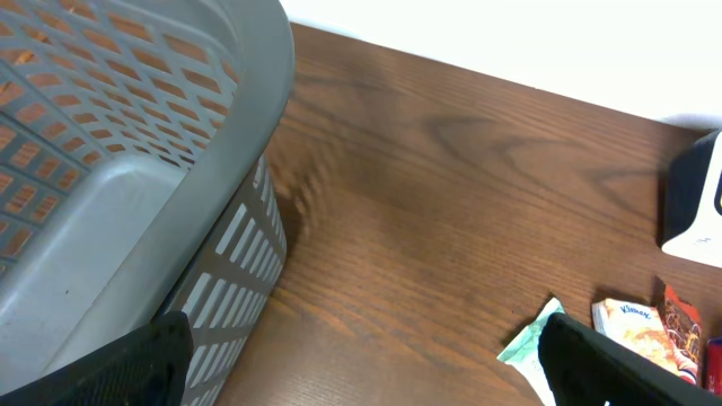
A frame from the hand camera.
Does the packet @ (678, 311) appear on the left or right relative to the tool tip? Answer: right
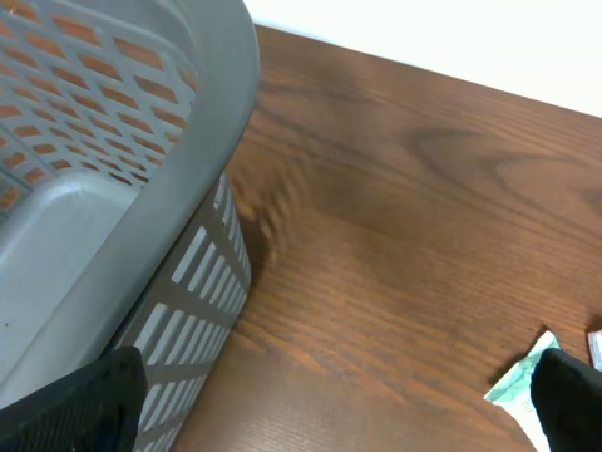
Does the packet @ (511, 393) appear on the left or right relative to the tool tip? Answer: right
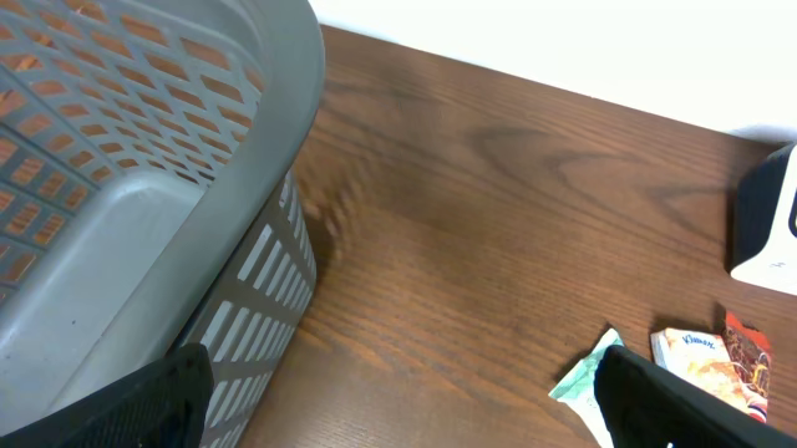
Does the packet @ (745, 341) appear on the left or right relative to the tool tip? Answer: right
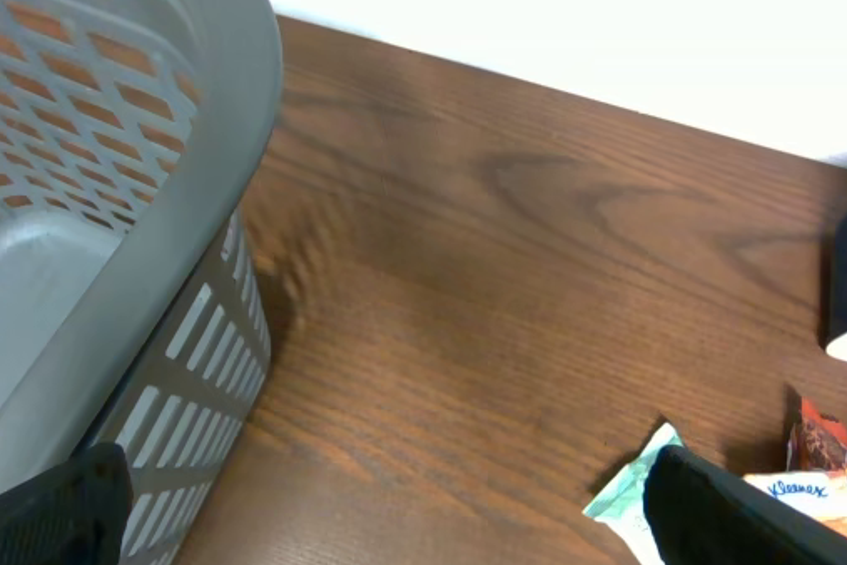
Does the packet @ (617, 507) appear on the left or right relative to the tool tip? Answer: right
